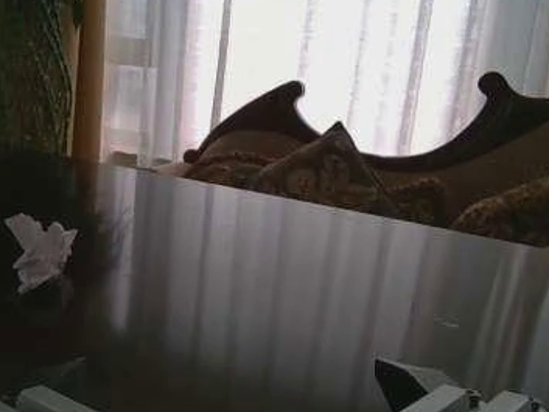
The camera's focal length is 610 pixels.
> How far is the surface at <246, 84> from me, looking through this camera?
About 2.55 meters
> Point to the trash. Write 'NOT_FOUND' for anything that's not in the picture.
<41, 249>
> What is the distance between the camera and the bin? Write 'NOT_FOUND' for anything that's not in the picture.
NOT_FOUND
